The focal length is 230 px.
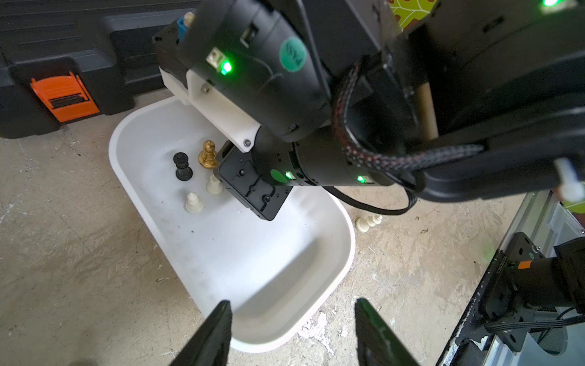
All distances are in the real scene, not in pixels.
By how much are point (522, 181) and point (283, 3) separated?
9.3 centimetres

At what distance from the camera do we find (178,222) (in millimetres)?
254

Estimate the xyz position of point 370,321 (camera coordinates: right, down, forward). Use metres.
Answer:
(0.028, 0.046, 0.079)

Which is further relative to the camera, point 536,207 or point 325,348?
point 536,207

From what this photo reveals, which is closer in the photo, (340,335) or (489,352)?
(340,335)

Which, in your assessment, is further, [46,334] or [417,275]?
[417,275]

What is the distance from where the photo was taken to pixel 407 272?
12.61 inches

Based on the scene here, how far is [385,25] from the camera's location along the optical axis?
3.42 inches

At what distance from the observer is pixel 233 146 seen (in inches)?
7.72

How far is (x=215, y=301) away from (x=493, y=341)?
0.392 m

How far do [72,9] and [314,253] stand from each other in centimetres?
35.6

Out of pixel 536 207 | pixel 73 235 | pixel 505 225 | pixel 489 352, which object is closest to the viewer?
pixel 73 235

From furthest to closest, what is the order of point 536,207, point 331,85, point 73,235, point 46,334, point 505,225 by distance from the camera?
point 536,207, point 505,225, point 73,235, point 46,334, point 331,85

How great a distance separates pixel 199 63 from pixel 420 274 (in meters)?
0.368

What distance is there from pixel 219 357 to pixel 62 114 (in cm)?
28.8

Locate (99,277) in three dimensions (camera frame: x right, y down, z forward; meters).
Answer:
(-0.184, 0.085, 0.217)

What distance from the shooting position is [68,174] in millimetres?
243

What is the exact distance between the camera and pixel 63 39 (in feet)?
0.709

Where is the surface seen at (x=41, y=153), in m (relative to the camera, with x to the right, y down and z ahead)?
(-0.266, -0.029, 0.243)

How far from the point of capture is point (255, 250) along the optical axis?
0.268 metres

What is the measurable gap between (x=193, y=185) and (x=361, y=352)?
244 millimetres

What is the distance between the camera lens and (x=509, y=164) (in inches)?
2.84

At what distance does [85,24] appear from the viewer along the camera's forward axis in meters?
0.230
